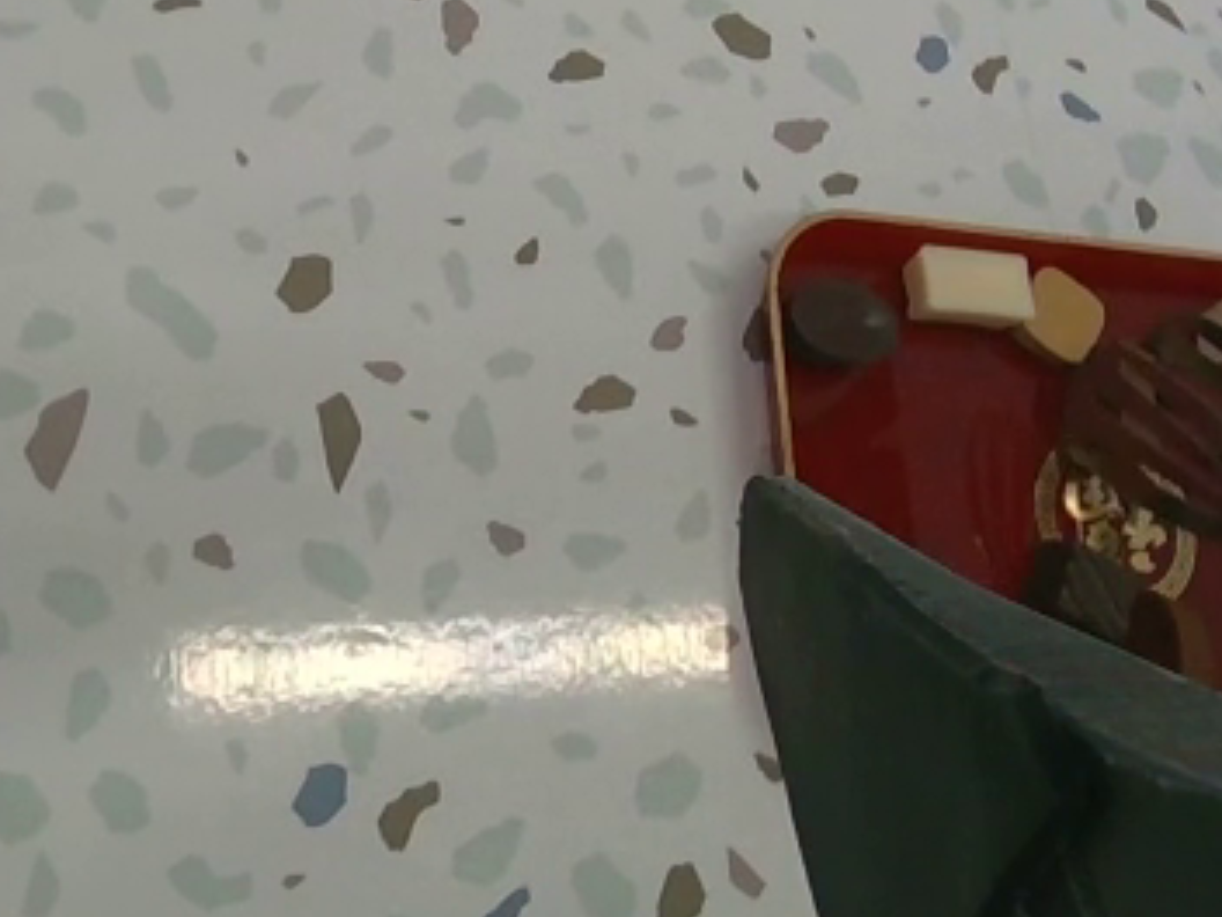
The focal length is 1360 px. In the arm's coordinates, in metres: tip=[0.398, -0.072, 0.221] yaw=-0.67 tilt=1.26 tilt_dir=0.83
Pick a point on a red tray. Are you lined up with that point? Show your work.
Red tray: pixel (932, 442)
Going straight down, the gripper lands at: (207, 710)
Offset right in the picture ~ 0.211 m
Offset up in the picture ~ 0.079 m
Picture right, in the arm's axes = (cos(yaw), sin(yaw)) = (cos(-0.67), sin(-0.67)) = (0.784, -0.621)
Picture up, in the arm's axes = (-sin(yaw), cos(yaw)) = (0.621, 0.784)
Move = offset right * picture right + offset up * picture up = 0.211 * (0.784, -0.621) + 0.079 * (0.621, 0.784) = (0.214, -0.069) m
Target = tip + move = (0.398, -0.072) + (0.214, -0.069) = (0.612, -0.141) m
Distance to move = sqrt(0.214**2 + (-0.069)**2) = 0.225 m
Lined up (within 0.02 m)? 0.225 >= 0.02, so no
